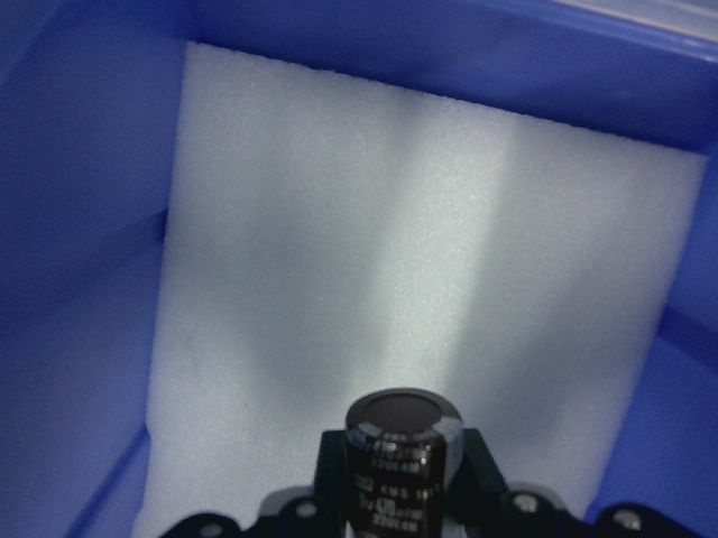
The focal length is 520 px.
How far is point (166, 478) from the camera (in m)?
0.227
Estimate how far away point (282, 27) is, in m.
0.171
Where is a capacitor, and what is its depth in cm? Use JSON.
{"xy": [405, 432], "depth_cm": 12.9}
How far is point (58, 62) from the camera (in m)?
0.125
